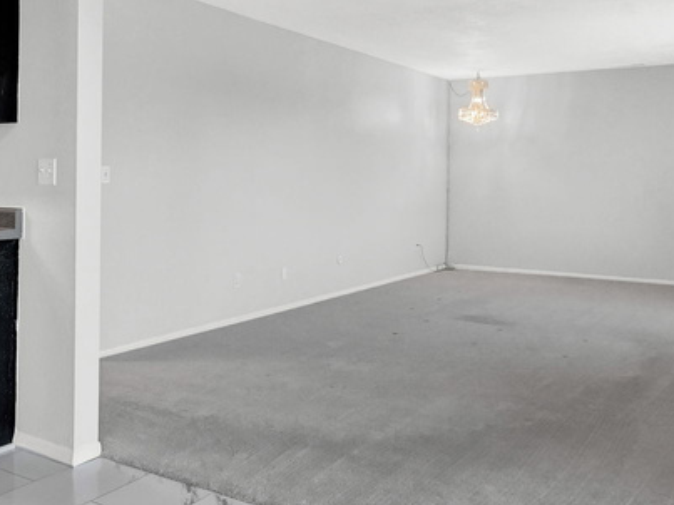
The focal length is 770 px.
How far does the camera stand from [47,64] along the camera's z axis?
312 centimetres

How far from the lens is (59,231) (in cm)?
312

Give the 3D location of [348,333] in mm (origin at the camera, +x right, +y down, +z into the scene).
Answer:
(79, 586, 5887)

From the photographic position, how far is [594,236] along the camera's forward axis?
9130 millimetres

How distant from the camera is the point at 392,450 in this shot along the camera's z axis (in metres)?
3.40

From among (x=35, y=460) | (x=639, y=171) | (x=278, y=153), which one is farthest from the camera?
(x=639, y=171)

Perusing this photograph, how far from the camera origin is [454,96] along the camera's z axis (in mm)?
9872

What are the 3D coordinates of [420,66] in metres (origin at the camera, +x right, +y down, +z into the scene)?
(0.95, -2.16, 8.68)

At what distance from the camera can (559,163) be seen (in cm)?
922

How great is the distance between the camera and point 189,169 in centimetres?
555

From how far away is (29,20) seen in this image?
126 inches

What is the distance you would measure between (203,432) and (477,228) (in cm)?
682

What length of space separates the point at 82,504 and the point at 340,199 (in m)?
5.08

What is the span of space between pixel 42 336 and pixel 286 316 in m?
3.39

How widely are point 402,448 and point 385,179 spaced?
528 centimetres

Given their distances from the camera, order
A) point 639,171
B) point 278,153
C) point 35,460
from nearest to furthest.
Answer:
point 35,460 < point 278,153 < point 639,171

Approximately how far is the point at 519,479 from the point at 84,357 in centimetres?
180

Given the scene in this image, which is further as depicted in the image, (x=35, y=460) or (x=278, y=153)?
(x=278, y=153)

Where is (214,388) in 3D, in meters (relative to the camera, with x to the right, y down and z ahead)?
(-0.68, 0.73, 4.29)

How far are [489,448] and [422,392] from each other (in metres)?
0.90

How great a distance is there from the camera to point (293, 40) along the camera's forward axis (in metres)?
6.68

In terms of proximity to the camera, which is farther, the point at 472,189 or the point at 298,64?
the point at 472,189

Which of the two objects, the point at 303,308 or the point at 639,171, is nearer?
the point at 303,308
